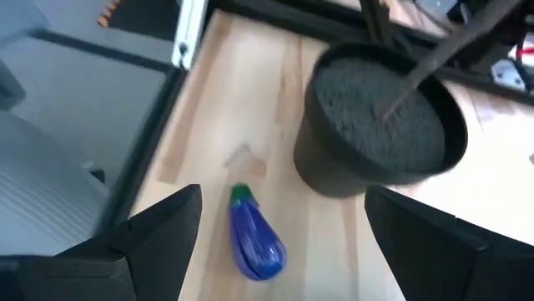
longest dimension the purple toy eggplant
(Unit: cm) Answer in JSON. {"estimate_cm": 6.0}
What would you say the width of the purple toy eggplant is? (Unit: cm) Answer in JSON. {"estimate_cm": 3.0}
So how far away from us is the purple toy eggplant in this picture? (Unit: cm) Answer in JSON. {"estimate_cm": 19.1}
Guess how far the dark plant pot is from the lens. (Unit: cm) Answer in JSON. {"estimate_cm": 18.6}
